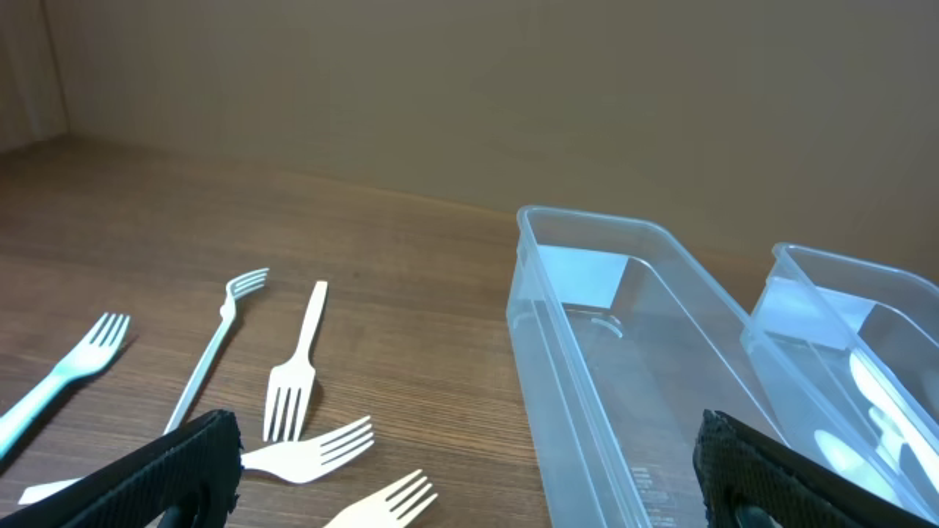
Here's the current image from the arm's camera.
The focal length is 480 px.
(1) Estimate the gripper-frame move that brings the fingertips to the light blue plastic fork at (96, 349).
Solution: 9.7 inches to the left, then 4.5 inches down, then 7.2 inches forward.
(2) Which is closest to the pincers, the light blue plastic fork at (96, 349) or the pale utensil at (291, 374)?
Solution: The pale utensil.
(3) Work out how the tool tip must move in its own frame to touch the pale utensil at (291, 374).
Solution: 4.7 inches to the left, then 5.2 inches down, then 7.2 inches forward.
